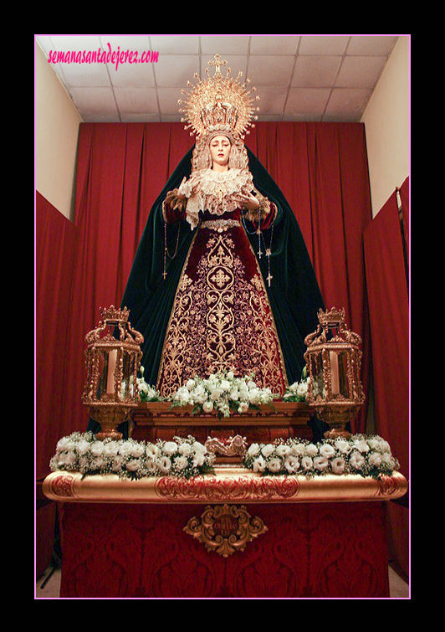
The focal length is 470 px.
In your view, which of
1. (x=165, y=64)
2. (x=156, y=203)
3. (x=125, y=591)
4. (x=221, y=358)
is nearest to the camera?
(x=125, y=591)

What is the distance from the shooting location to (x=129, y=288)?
126 inches

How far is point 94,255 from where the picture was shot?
4.43m

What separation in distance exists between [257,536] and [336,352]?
99cm

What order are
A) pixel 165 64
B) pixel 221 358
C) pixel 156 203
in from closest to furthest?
pixel 221 358 < pixel 156 203 < pixel 165 64

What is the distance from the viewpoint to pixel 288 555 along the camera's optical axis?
2098 millimetres

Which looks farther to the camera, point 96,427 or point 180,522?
point 96,427

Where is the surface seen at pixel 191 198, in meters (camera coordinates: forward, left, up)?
(3.14, 0.21, 0.79)

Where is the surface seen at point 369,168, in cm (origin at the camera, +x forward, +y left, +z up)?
(457, -144, 145)

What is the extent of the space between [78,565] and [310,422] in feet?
4.94

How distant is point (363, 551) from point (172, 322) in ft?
5.46

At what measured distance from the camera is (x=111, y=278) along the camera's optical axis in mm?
4352

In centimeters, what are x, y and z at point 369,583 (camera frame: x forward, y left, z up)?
(208, -66, -119)

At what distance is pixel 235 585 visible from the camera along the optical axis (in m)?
2.06

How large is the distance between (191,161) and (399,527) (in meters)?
3.12

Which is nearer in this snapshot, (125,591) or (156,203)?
(125,591)

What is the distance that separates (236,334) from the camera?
113 inches

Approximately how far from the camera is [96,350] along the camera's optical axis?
7.95 feet

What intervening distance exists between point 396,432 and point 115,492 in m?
2.31

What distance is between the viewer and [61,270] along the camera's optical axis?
4.08m

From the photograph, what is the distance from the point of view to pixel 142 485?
6.75 ft

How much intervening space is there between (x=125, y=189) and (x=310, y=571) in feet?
12.2
